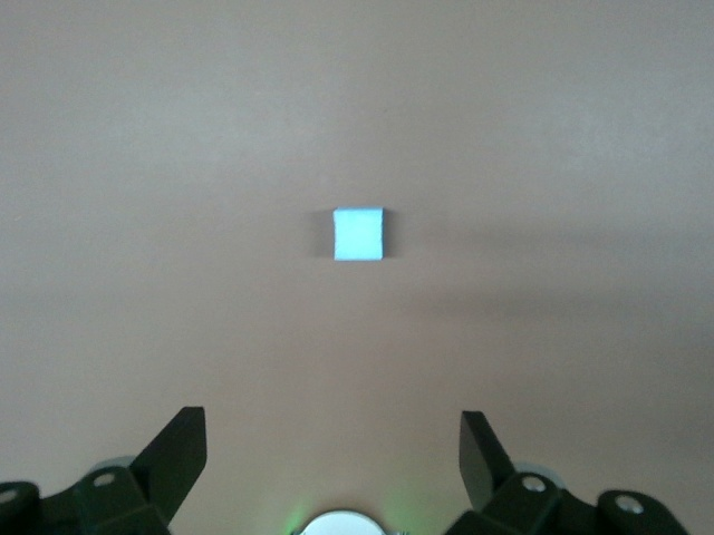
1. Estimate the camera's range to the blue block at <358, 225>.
Somewhere near 0.536m.
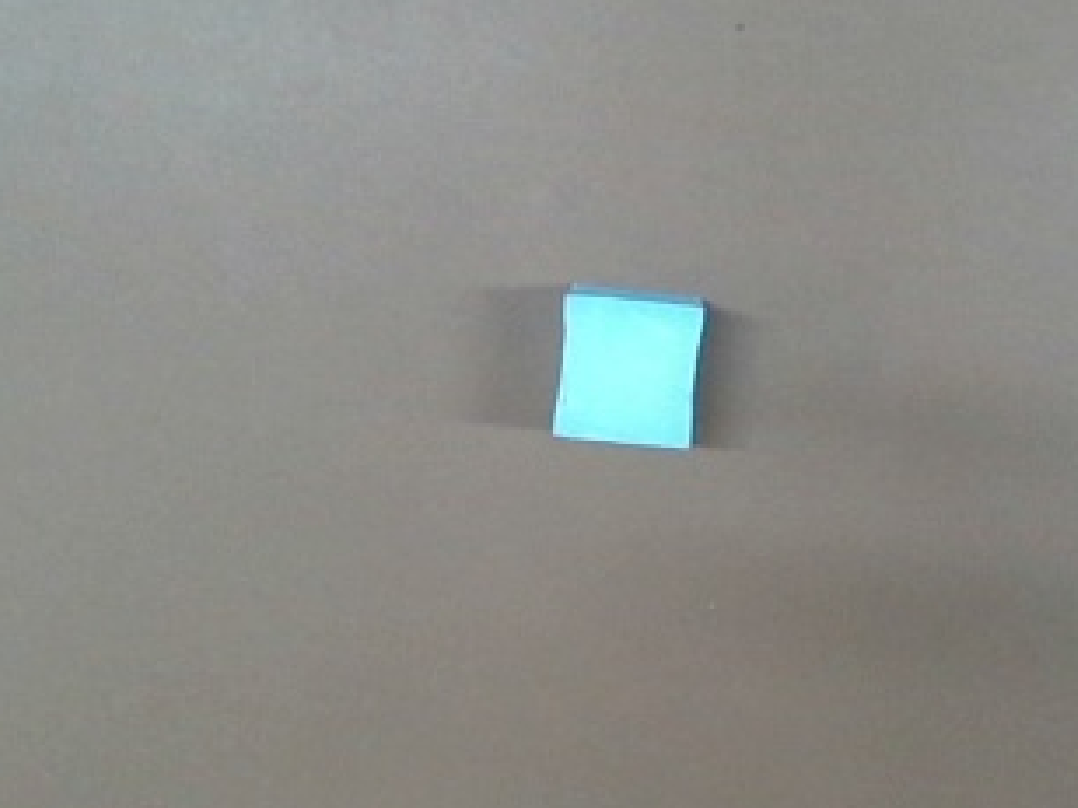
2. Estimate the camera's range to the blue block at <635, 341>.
Somewhere near 0.578m.
